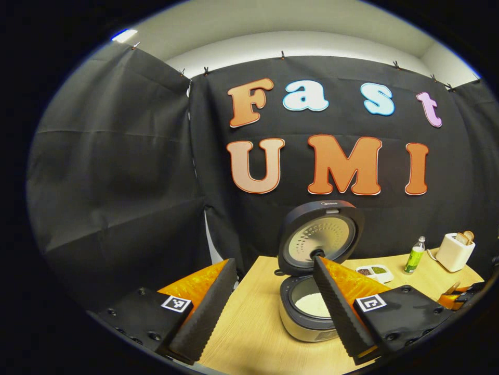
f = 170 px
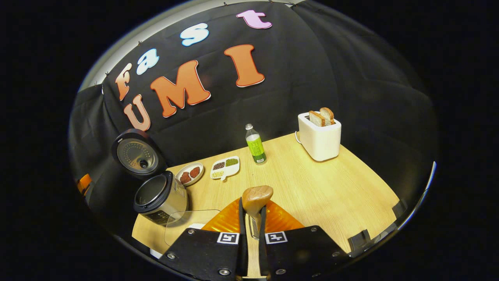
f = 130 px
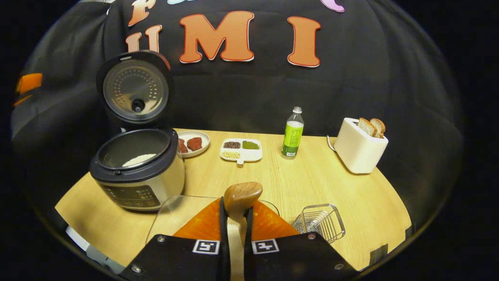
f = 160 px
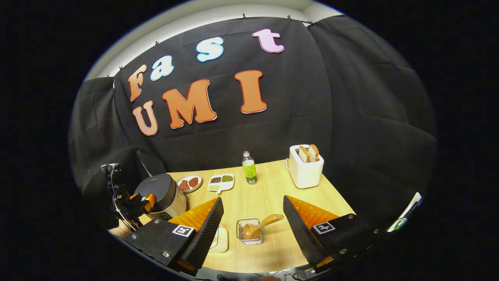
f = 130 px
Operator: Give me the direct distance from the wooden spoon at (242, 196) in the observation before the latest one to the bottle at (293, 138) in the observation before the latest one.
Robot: Approx. 0.448 m.
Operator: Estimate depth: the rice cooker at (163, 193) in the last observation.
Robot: Approx. 0.363 m.
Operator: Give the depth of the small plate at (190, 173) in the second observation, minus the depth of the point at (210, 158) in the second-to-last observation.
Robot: 0.101 m.
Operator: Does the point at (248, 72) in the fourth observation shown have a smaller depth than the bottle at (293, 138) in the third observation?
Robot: No.
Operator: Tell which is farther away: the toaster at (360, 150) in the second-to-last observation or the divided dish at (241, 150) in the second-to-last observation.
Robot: The divided dish.
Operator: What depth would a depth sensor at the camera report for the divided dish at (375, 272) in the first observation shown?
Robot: Approx. 0.488 m.
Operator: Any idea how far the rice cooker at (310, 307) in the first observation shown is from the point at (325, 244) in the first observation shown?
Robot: Approx. 0.238 m.
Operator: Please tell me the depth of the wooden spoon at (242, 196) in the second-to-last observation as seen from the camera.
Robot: Approx. 0.108 m.
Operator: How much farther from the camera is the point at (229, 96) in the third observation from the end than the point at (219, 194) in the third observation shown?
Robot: 0.303 m.
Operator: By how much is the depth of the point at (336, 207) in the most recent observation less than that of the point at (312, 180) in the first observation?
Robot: 0.407 m.
